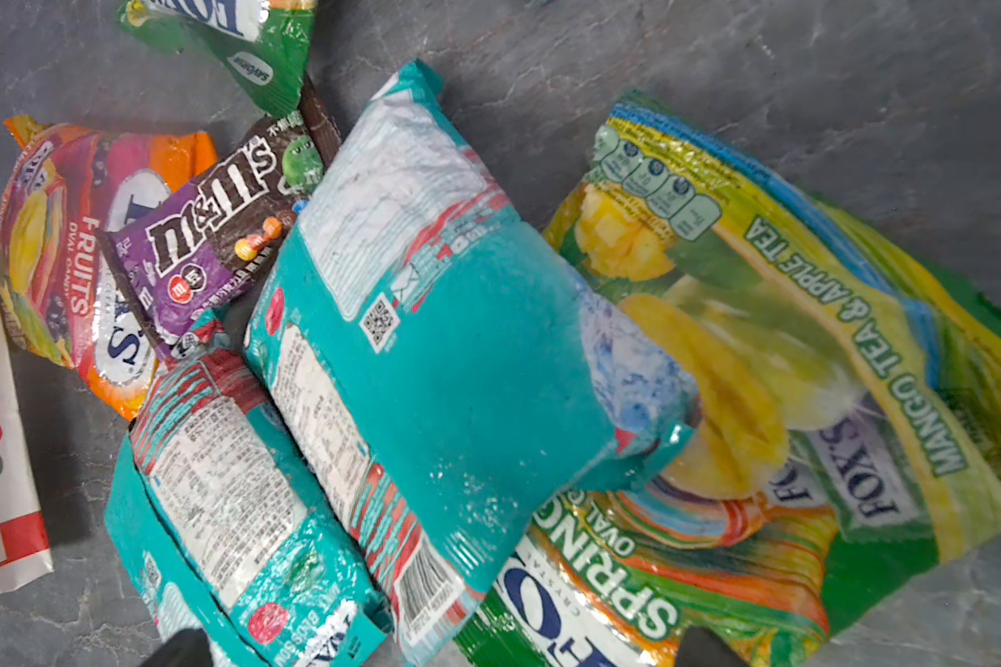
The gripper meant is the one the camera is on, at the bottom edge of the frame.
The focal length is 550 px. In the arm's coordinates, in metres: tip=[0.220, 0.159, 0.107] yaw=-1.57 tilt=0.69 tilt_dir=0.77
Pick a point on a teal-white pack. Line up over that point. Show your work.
Teal-white pack: at (468, 388)
Where the gripper would land: (550, 546)
Gap right in the image ≈ -0.012 m
Gap up in the image ≈ 0.042 m
Image right, in the arm's axes = (cos(yaw), sin(yaw)) = (cos(-1.57), sin(-1.57)) = (0.001, -1.000)
Image up, in the arm's axes = (-sin(yaw), cos(yaw)) = (1.000, 0.001)
Move = gap right × image right + gap up × image up = -0.012 × (0.001, -1.000) + 0.042 × (1.000, 0.001) = (0.042, 0.012) m
New position = tip + move = (0.220, 0.159) + (0.042, 0.012) = (0.262, 0.171) m
Length of the move = √(0.042² + 0.012²) = 0.044 m
Lined up before the move (within 0.02 m)? 0.044 ≥ 0.02, so no
